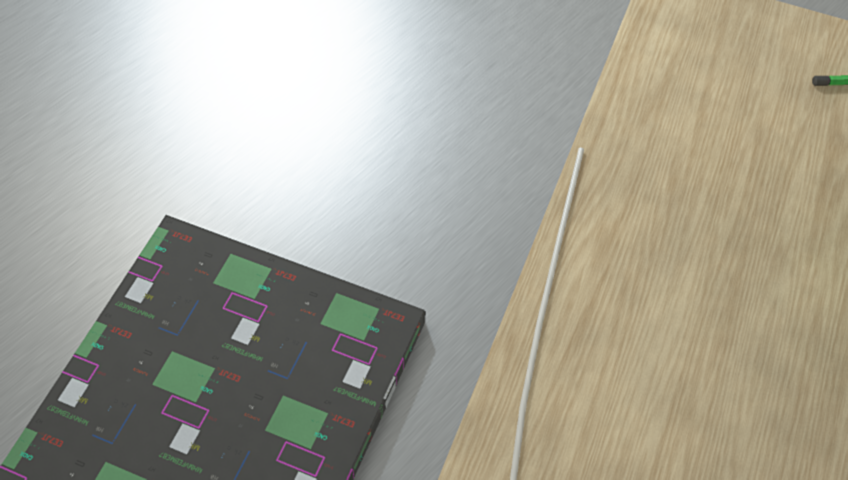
Question: Is pixel <351, 339> at less than 0.23 m from the camera? Answer in JSON.
Answer: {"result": false}

Question: What distance is there between pixel <177, 244> and pixel <847, 123>, in m? Round it. Answer in JSON.
Answer: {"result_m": 0.43}

Question: Please report the distance between the lens and pixel <847, 123>. Measure in m. Round it. Answer in JSON.
Answer: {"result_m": 0.64}

Question: From the viewpoint of this shot, is pixel <724, 379> under 0.3 m away? Answer in JSON.
Answer: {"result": false}

Question: In terms of distance to the camera, which is greater: pixel <286, 42> or pixel <202, 259>? Answer in JSON.
Answer: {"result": "pixel <286, 42>"}

Question: Camera distance of pixel <177, 244>, in m? Round it. Answer in JSON.
Answer: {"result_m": 0.57}

Question: Camera-to-pixel <247, 281> range, in m? Round it. Answer in JSON.
Answer: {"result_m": 0.56}

